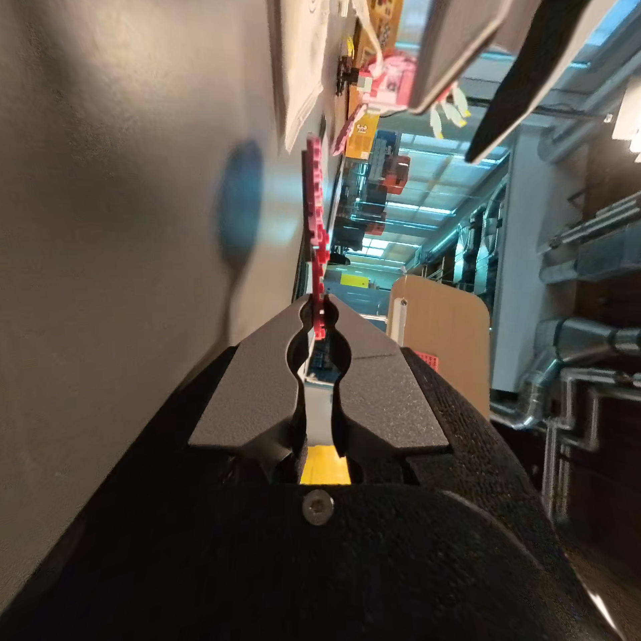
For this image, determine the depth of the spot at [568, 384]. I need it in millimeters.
Looks like 2345 millimeters.
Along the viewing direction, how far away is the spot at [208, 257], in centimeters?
It's roughly 8.8 centimeters from the lens.
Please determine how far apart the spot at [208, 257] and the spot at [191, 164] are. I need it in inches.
Around 1.1 inches, point to point.
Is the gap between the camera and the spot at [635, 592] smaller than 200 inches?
yep
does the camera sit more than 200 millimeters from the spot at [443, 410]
nope
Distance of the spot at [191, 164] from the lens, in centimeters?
It's about 7.0 centimeters away.
